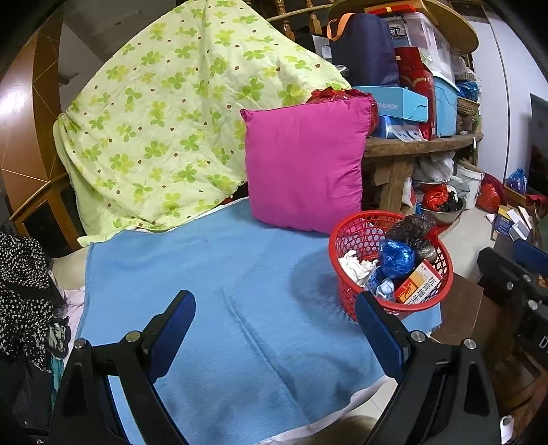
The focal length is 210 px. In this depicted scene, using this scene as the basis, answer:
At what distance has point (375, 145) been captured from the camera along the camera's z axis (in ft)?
1.552

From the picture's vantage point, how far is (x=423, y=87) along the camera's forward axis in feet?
1.608

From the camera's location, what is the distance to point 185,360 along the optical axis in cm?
32.6

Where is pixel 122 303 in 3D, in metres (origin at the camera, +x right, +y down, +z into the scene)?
(-0.436, 0.197, 0.467)

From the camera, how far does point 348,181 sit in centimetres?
45.6

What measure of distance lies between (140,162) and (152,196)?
0.670ft

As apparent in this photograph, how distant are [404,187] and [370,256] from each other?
52.0cm

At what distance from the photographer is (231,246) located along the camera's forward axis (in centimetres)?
60.0

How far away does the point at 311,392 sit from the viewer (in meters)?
0.250

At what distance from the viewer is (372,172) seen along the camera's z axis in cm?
57.5

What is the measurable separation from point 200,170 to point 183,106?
365 mm

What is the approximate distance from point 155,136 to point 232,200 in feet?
1.732

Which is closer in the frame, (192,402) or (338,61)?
(192,402)

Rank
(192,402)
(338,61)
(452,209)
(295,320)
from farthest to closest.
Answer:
(452,209) → (338,61) → (295,320) → (192,402)

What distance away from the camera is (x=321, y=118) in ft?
1.401

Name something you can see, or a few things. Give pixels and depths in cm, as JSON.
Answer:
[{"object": "blue foil wad", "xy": [396, 258], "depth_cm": 30.2}, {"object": "green clover quilt", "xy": [171, 130], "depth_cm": 86.5}, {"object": "white crumpled tissue", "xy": [355, 264], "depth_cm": 35.9}, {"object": "magenta cushion", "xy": [305, 164], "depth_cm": 47.8}, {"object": "blue blanket", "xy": [212, 281], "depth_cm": 49.2}, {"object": "dark plastic bag", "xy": [411, 228], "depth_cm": 34.8}]

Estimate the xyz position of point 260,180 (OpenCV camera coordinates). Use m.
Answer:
(-0.038, -0.154, 0.585)

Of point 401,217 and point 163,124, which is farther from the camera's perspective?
point 163,124
